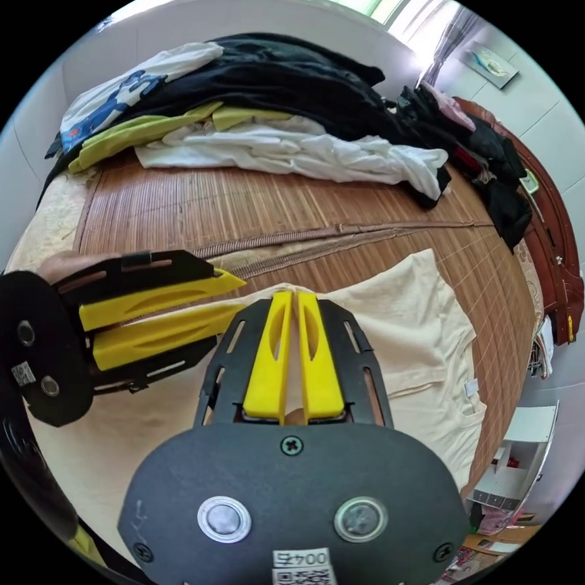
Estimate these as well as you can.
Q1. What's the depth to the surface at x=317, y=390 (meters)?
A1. 0.065 meters.

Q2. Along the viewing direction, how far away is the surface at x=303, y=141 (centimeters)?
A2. 26.2 centimeters.

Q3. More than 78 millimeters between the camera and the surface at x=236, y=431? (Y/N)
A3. N.

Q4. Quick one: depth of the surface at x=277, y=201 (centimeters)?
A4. 27.0 centimeters.

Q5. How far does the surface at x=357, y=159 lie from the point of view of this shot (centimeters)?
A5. 28.0 centimeters.

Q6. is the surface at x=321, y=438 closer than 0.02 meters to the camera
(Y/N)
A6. N.

